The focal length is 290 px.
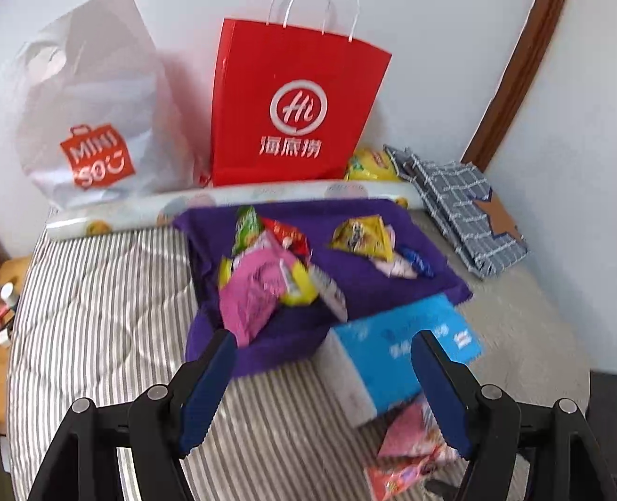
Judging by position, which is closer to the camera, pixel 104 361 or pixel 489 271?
pixel 104 361

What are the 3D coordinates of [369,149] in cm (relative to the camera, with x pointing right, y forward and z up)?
(13.5, 60.9, 22.6)

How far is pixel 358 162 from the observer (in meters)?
0.529

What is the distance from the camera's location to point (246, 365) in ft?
0.783

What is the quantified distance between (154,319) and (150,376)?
6.4cm

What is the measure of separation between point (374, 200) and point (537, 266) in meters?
0.501

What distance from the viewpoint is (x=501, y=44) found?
0.453 m

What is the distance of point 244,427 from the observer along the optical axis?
0.213m

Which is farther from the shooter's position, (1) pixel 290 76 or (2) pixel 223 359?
(1) pixel 290 76

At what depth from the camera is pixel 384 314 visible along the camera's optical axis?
26.6 cm

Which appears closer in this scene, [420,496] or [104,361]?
[420,496]

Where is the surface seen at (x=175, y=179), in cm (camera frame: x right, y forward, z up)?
(-18.8, 37.0, 10.1)

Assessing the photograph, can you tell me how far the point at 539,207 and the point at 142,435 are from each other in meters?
0.811

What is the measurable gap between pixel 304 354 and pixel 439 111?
61.9 cm

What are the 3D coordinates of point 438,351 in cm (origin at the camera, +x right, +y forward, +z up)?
(4.5, 8.9, -3.5)

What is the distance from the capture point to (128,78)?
0.757ft

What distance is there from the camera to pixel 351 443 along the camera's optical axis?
0.713 ft

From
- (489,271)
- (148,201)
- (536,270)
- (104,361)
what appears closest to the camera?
(104,361)

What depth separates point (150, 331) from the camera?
0.258 m

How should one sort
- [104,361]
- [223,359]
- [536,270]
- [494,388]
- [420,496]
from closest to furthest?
[494,388] < [223,359] < [420,496] < [104,361] < [536,270]

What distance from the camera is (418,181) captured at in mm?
528

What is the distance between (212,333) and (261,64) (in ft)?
1.050

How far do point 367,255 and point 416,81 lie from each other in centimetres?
41.4
